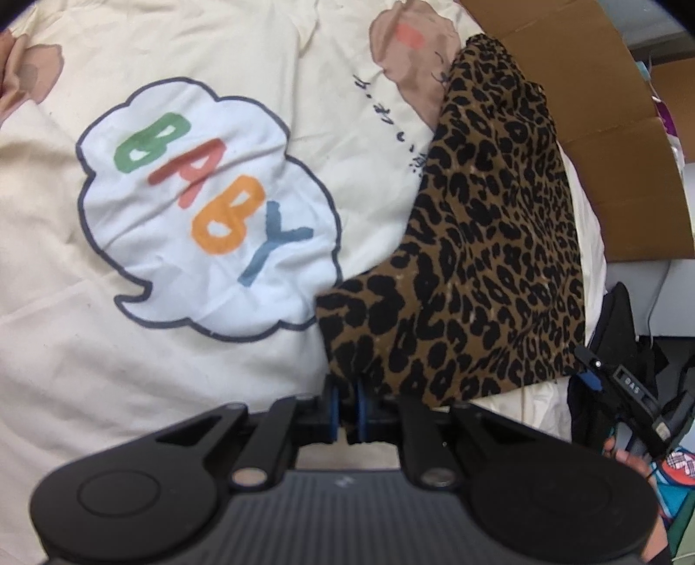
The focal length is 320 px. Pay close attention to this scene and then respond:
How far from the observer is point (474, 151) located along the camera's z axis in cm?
23.2

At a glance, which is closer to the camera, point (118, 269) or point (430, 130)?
point (118, 269)

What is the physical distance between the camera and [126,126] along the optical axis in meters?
0.122

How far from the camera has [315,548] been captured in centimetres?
3.9

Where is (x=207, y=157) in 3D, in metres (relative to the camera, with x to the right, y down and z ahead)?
(-0.073, -0.074, 0.145)

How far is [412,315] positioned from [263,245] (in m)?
0.092

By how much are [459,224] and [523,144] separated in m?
0.148

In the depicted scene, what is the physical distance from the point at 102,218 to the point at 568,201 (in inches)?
18.08

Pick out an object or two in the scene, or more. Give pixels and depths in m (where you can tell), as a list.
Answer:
- leopard-print garment (491, 260): 0.245 m
- cream printed bedsheet (109, 348): 0.119 m
- cardboard sheet (600, 130)

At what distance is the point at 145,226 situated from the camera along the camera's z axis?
12.8 centimetres

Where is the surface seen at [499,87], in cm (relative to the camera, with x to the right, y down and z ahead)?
(15.5, -21.5, 24.4)

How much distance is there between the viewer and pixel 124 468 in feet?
0.165

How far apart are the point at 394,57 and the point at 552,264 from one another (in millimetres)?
257

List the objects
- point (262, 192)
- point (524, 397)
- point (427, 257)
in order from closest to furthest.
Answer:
1. point (262, 192)
2. point (427, 257)
3. point (524, 397)

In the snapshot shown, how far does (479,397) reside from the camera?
230 mm

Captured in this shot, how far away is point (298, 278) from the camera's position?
0.168 m

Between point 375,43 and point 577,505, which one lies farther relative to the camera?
point 375,43

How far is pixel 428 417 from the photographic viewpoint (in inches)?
3.38
